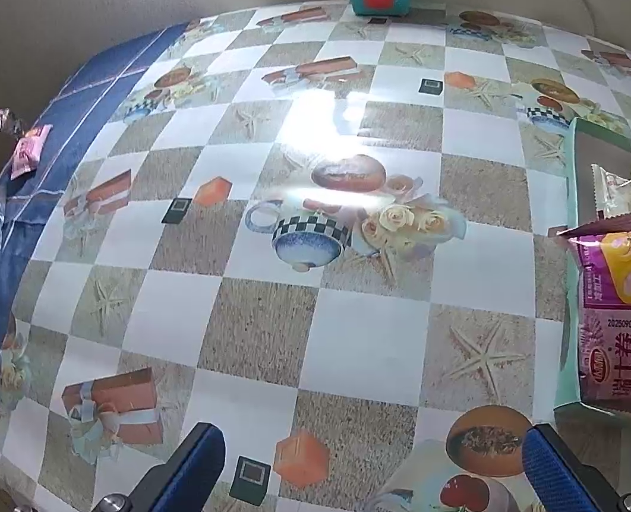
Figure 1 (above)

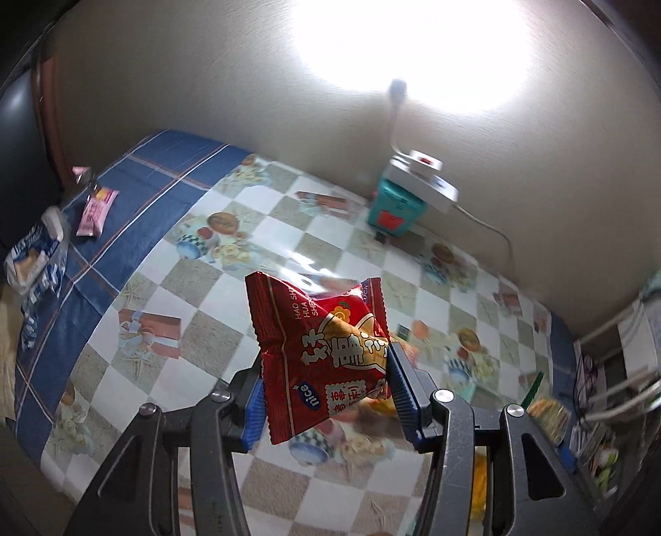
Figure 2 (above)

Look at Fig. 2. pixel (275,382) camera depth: 89 mm
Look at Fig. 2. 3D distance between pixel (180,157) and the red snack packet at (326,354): 506 mm
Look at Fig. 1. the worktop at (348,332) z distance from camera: 199 mm
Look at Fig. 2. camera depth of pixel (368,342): 102 mm
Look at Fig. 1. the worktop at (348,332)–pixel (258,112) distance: 220 mm
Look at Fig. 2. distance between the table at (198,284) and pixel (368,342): 258 mm
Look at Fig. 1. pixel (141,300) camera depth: 236 mm
